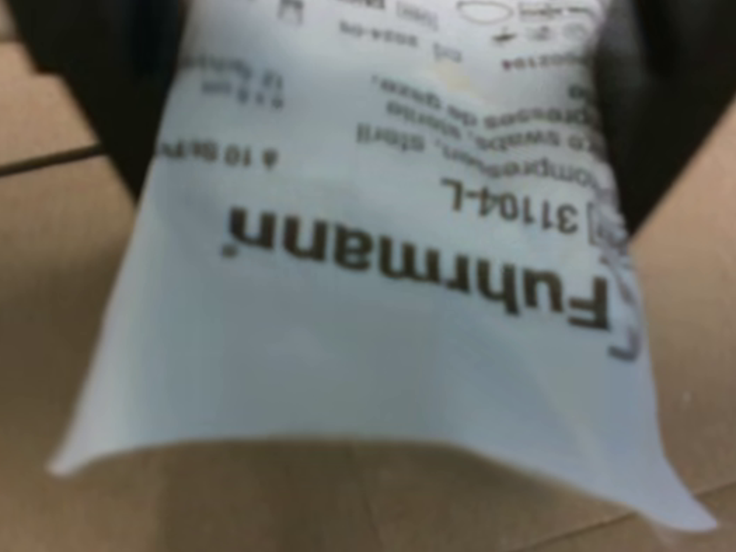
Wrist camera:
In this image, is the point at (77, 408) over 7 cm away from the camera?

yes

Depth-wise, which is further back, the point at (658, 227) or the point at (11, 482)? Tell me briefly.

The point at (658, 227), I'd say.

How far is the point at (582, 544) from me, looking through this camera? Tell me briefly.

The depth is 10.1 cm.

